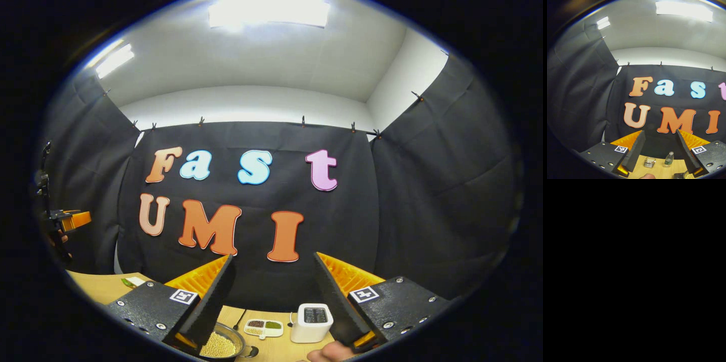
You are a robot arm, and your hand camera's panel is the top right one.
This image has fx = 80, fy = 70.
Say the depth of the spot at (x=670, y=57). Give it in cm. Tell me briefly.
Around 159.9 centimetres.
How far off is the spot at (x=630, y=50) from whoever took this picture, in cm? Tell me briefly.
222.3 centimetres, roughly.
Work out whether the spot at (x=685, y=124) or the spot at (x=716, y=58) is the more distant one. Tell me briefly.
The farther one is the spot at (x=716, y=58).
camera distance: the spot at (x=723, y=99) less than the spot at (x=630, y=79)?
Yes.
